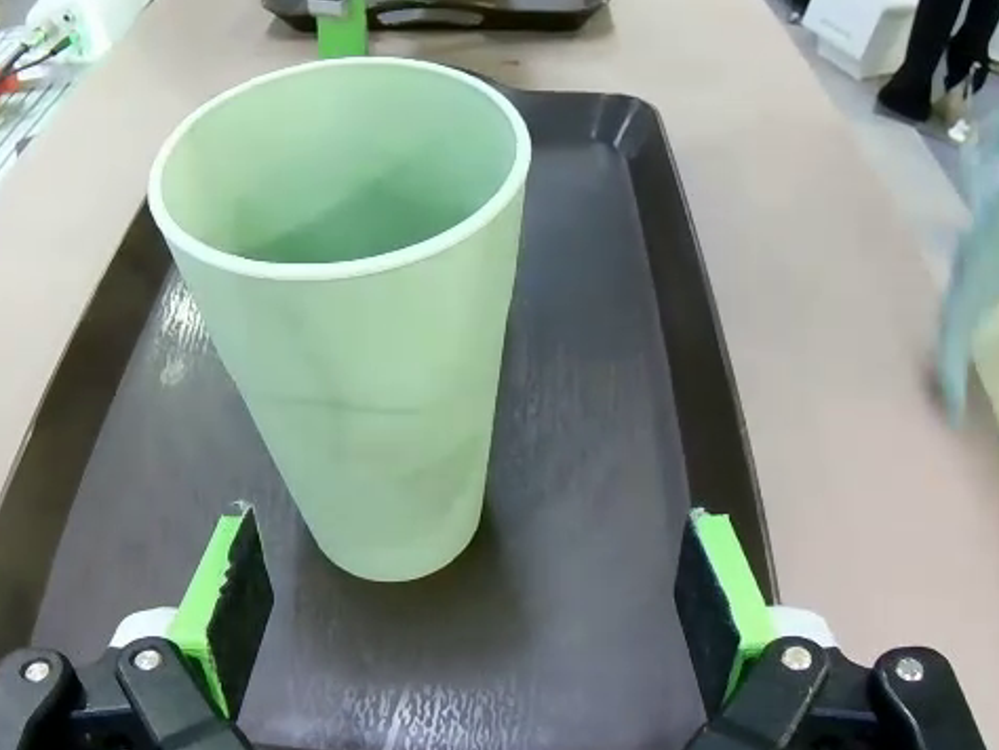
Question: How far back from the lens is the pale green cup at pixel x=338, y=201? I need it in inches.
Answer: Close to 8.6 in.

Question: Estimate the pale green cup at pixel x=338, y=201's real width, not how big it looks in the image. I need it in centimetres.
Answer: Looks like 7.1 cm.

